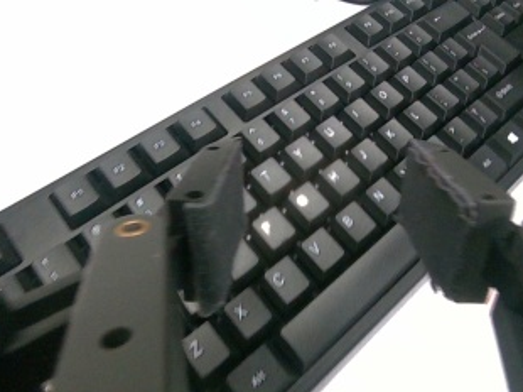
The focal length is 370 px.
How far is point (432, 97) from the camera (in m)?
0.187
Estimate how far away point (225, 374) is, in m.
0.128
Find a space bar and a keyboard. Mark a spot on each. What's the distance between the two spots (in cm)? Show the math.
Space bar: pixel (318, 326), depth ≈ 13.4 cm
Keyboard: pixel (415, 71), depth ≈ 19.8 cm
Offset across the image ≈ 12.9 cm
Depth offset = 19.8 - 13.4 = 6.4 cm
Straight-line distance = sqrt(offset across the image^2 + depth offset^2) = sqrt(12.9^2 + 6.4^2) = 14.4 cm
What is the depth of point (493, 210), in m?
0.072
